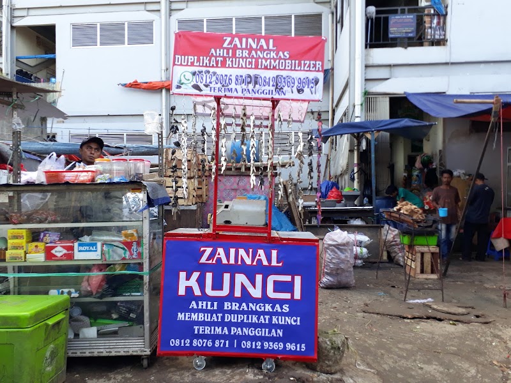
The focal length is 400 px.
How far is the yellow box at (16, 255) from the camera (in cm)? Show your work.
Opposite edges: (5, 255), (25, 255)
Physical span ≈ 18.1 cm
Span in the image = 25 − 5 = 20 px
Depth = focal length × physical span ÷ span in the image = 400 × 18.1 ÷ 20 = 362.0 cm
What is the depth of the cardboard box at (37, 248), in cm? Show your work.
Opposite edges: (26, 248), (45, 248)
Physical span ≈ 17.0 cm
Span in the image = 45 − 26 = 19 px
Depth = focal length × physical span ÷ span in the image = 400 × 17.0 ÷ 19 = 357.9 cm
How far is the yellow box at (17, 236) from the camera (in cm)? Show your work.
Opposite edges: (7, 234), (31, 235)
Physical span ≈ 22.4 cm
Span in the image = √((31 − 7)² + (235 − 234)²) = 24 px
Depth = focal length × physical span ÷ span in the image = 400 × 22.4 ÷ 24 = 373.3 cm
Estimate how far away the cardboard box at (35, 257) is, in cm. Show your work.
Opposite edges: (26, 258), (45, 257)
Physical span ≈ 17.4 cm
Span in the image = √((45 − 26)² + (258 − 257)²) = 19 px
Depth = focal length × physical span ÷ span in the image = 400 × 17.4 ÷ 19 = 366.3 cm
